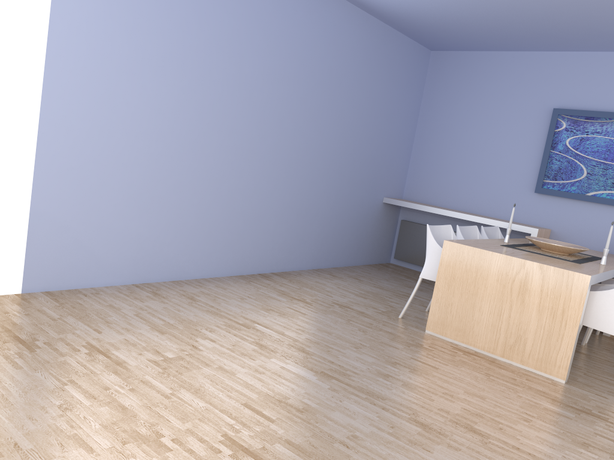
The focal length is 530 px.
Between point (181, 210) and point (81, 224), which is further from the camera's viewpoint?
point (181, 210)

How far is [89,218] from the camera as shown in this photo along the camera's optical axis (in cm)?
360

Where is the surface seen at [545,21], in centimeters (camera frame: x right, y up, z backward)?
(213, 186, -475)

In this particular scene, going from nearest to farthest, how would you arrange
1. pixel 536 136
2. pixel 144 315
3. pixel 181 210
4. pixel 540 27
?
pixel 144 315, pixel 181 210, pixel 540 27, pixel 536 136

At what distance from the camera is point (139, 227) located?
3.91 m

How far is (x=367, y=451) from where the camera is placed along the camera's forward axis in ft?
7.16

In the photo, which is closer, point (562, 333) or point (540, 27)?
point (562, 333)

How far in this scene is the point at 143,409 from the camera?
2212 mm

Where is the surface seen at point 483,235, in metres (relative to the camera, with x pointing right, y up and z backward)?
(1.69, -0.05, -5.09)

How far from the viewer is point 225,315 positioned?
361 centimetres

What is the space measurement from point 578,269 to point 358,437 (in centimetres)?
214

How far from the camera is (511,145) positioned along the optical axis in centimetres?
593

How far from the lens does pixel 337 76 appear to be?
5.28 metres

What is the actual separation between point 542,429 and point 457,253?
1457 millimetres

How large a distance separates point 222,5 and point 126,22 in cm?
85

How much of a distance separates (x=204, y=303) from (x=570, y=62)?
4.52 m

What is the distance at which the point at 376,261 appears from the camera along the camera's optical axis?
663 centimetres

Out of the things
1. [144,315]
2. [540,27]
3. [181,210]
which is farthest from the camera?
[540,27]

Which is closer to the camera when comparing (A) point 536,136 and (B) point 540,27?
(B) point 540,27

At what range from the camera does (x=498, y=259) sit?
3.68m

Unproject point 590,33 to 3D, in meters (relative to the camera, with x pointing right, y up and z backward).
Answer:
(2.60, 1.80, -4.88)

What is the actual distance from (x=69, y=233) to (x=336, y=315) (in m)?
1.98

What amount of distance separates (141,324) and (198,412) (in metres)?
1.08
